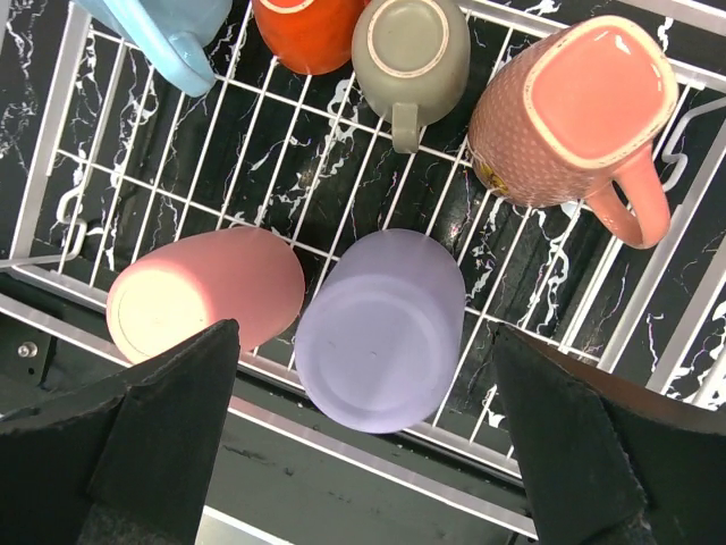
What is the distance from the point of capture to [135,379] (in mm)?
96

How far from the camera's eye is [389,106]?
9.26 inches

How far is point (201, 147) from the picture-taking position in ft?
1.113

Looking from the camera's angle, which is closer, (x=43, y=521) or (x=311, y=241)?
(x=43, y=521)

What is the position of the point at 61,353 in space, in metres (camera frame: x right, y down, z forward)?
(-0.262, 0.065, 0.376)

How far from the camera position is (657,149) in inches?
11.49

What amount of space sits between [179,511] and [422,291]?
0.105 metres

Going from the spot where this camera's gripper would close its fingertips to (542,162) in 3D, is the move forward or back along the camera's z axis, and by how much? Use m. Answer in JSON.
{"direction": "forward", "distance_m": 0.030}

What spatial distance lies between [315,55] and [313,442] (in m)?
0.216

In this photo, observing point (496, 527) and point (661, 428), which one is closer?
point (661, 428)

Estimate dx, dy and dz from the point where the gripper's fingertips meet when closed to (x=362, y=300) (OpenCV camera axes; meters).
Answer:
(0.000, -0.011, 0.017)

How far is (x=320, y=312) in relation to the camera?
17.1 cm

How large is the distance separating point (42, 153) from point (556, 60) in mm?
324

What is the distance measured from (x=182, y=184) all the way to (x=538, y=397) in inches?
12.55

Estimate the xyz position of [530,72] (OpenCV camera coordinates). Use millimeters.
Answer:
(61, -77, 164)

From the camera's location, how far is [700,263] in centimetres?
30.1

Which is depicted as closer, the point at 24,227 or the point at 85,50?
the point at 24,227

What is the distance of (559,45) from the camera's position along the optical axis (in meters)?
0.161

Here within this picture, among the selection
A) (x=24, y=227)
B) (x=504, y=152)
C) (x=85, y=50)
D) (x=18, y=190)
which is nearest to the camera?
(x=504, y=152)

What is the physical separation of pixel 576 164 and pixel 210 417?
0.154 meters

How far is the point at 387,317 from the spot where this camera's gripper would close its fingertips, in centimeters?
2.0

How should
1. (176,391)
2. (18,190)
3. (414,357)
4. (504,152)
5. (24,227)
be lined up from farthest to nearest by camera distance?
(18,190), (24,227), (504,152), (414,357), (176,391)

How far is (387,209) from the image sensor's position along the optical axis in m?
0.326

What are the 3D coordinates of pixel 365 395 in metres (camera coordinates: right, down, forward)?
(-0.001, 0.045, 0.169)

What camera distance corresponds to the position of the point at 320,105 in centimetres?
32.3

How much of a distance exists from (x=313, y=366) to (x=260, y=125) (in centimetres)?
22.5

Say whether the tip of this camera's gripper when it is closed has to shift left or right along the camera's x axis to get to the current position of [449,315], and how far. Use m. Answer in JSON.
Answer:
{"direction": "right", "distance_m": 0.035}
